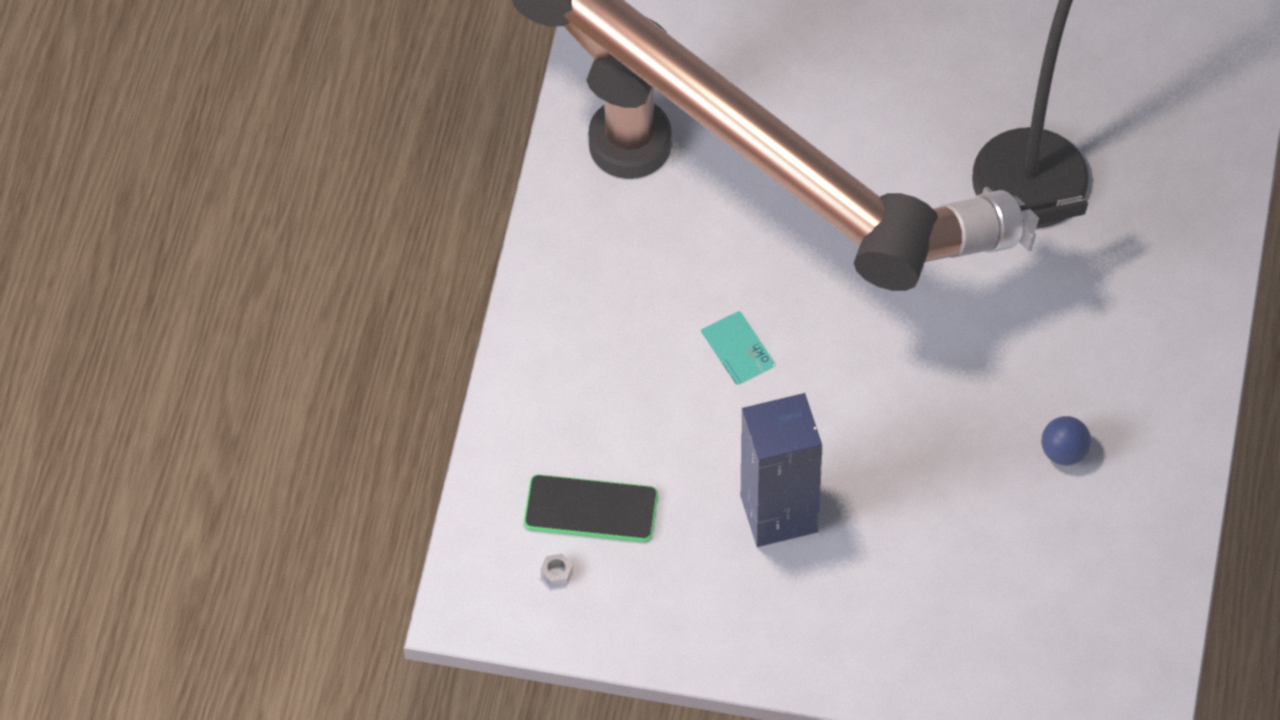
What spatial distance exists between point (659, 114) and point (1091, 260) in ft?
1.763

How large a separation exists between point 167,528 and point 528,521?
1.117 metres

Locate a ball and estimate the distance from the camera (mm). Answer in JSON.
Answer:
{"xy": [1066, 440], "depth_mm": 5126}

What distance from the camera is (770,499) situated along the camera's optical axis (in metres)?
5.031

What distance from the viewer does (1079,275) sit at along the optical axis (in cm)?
529.8

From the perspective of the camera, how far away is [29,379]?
624.4 cm

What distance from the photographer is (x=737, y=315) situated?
5.275 metres

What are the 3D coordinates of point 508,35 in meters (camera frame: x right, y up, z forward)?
(-0.189, 0.466, 6.525)

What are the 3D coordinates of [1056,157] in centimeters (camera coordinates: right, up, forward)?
(49.1, 23.9, 536.0)

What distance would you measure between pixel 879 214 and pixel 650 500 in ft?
1.392

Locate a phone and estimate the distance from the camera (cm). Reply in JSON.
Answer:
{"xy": [591, 508], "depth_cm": 514.0}

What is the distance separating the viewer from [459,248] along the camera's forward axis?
6.344 m

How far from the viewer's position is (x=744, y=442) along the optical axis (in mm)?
5021

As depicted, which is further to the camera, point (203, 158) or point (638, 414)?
point (203, 158)

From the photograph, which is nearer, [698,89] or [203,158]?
[698,89]

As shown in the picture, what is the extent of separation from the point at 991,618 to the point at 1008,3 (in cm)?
83.5

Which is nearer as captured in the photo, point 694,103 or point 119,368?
point 694,103

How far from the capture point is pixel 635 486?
202.90 inches

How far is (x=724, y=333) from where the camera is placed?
5.263 meters
